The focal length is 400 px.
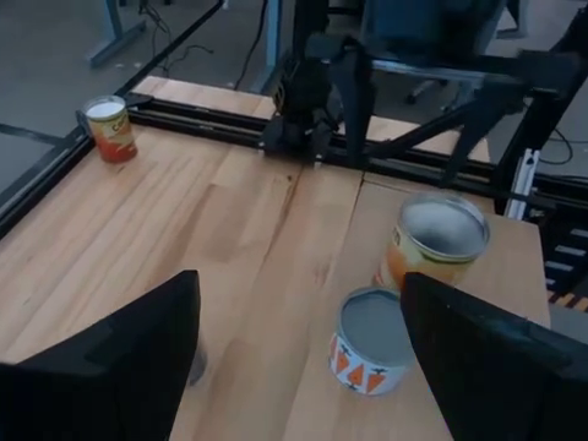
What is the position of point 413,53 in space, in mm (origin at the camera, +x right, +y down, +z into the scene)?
(84, -119, 287)

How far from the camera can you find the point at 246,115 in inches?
32.37

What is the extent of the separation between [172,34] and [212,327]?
3388 mm

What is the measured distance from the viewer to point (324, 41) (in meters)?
0.31

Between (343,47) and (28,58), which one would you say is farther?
(28,58)

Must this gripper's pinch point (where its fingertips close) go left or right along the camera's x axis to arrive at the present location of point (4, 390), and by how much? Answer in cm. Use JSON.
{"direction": "left", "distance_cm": 3.1}

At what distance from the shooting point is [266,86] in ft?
8.84

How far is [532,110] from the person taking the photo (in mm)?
606

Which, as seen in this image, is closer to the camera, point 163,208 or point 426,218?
point 426,218

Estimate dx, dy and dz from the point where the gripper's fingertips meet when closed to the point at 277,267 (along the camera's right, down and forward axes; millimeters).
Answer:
(-29, 49, 469)

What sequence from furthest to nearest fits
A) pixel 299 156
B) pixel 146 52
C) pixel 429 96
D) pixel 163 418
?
pixel 146 52, pixel 429 96, pixel 299 156, pixel 163 418

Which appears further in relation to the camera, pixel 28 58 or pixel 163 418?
pixel 28 58

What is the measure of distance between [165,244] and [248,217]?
0.447 feet

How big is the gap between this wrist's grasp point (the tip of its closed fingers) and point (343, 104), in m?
0.24

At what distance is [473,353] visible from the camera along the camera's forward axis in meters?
0.08

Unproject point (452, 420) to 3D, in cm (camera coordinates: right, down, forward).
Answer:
(3.4, 4.3, 8.6)

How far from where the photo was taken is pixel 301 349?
495 millimetres

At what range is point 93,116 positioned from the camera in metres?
0.65

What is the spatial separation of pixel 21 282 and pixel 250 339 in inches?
13.05

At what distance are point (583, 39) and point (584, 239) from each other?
1.124 feet

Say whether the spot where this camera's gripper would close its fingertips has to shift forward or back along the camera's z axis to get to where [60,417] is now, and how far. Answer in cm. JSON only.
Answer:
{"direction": "back", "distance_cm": 6.6}

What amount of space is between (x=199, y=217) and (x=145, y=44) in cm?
303.8

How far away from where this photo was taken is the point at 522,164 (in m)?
0.64

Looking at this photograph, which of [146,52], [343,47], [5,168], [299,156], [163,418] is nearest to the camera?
[163,418]

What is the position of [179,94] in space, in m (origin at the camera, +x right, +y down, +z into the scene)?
(-0.257, -0.281, 0.873)

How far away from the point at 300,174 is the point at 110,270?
35.9cm

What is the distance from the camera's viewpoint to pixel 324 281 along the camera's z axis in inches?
22.44
